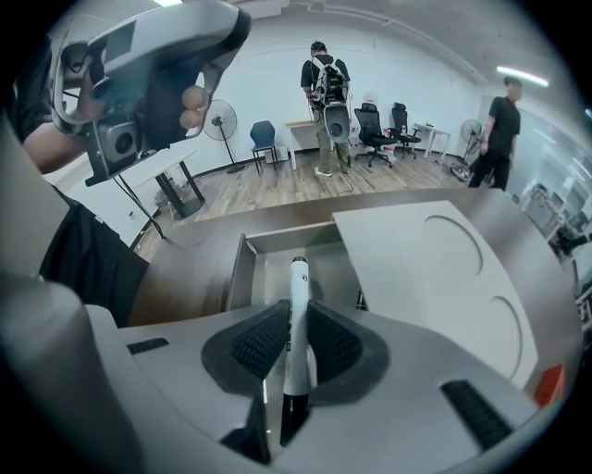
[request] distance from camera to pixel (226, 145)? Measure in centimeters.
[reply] 257 cm
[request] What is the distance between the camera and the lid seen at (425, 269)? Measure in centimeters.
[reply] 10 cm
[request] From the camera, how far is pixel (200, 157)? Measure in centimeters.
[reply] 265 cm
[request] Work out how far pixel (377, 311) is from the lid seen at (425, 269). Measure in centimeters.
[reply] 6 cm
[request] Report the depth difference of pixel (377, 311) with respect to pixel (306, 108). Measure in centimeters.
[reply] -208 cm
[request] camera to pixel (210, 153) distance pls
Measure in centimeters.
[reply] 263 cm
